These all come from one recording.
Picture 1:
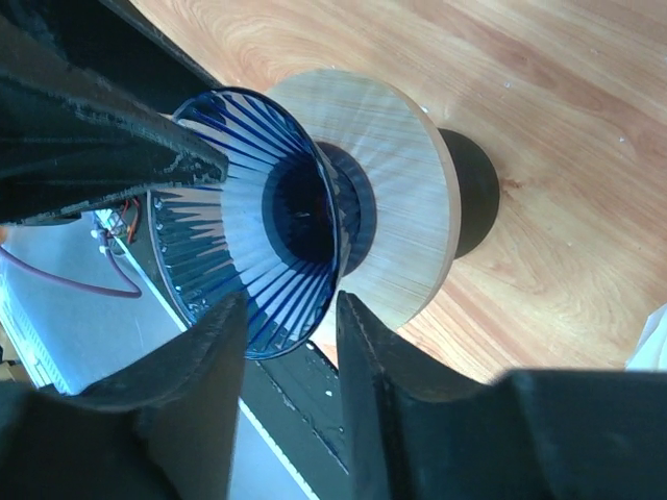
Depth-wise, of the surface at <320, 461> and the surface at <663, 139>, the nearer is the surface at <663, 139>.
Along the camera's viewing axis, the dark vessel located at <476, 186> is 284 millimetres out.
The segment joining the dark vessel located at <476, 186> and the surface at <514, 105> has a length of 53 millimetres.
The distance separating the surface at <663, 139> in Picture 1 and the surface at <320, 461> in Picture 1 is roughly 353 millimetres.
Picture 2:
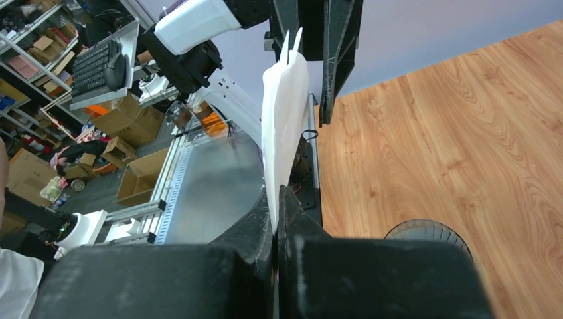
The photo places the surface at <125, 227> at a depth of 911 millimetres.
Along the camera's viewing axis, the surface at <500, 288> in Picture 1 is 302 millimetres out.
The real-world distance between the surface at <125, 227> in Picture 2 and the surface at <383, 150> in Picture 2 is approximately 815 millimetres.
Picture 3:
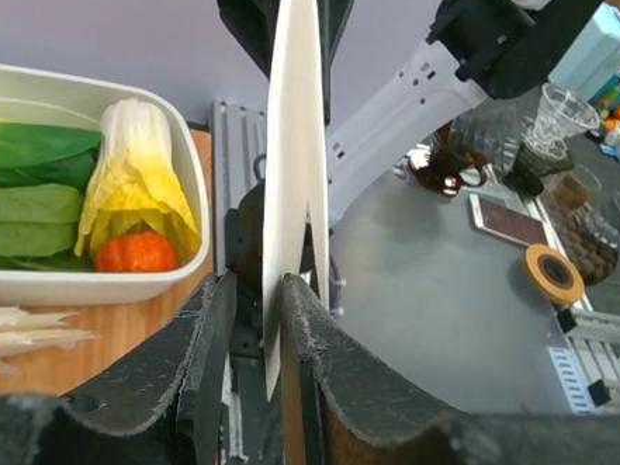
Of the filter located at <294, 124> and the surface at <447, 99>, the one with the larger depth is the surface at <447, 99>.
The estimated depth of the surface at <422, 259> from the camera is 859 millimetres.
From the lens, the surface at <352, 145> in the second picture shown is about 711 millimetres away.
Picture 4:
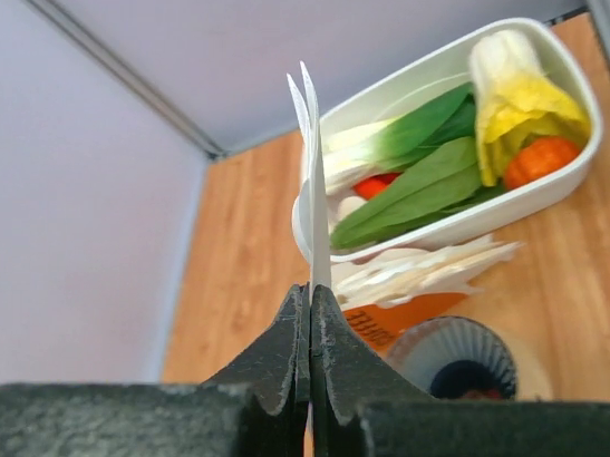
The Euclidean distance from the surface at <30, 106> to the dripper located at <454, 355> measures 708 millimetres.
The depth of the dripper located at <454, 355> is 367 millimetres.
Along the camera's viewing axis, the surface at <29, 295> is 667 millimetres out.
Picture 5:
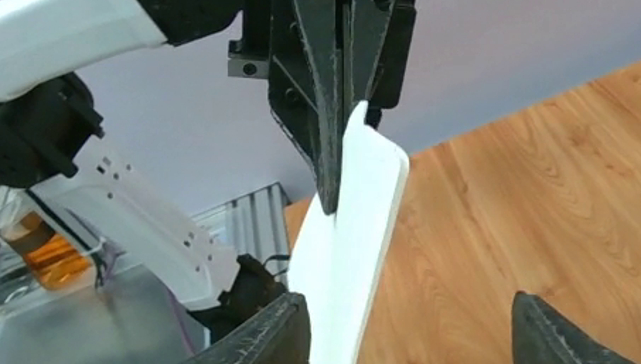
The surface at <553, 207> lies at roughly 733 millimetres from the camera.
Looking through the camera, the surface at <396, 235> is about 806 millimetres away.
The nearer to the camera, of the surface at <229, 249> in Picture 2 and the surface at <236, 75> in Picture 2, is the surface at <229, 249> in Picture 2.
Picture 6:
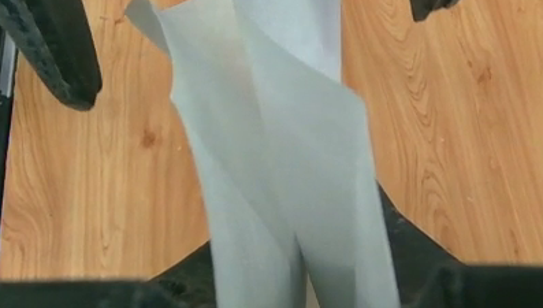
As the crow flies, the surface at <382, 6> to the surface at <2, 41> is 380 millimetres.
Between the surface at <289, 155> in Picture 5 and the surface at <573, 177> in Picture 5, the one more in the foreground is the surface at <573, 177> in Picture 5.
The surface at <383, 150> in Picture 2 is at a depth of 663 millimetres.
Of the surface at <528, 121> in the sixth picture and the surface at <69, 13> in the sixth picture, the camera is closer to the surface at <69, 13> in the sixth picture.
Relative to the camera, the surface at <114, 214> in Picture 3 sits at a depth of 564 millimetres.
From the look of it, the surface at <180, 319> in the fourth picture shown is 818 millimetres from the camera.
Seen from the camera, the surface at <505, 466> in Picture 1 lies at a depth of 43 millimetres.
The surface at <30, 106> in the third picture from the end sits 740 millimetres from the camera.
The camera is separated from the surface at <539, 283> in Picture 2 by 405 millimetres.
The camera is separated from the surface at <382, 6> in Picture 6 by 631 millimetres.
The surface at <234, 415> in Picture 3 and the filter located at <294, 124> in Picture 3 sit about 490 millimetres from each other.
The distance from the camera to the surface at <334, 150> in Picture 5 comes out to 222 millimetres.
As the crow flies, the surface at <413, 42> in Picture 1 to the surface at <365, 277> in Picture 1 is 196 millimetres.
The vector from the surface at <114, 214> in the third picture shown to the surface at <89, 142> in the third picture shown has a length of 109 millimetres.
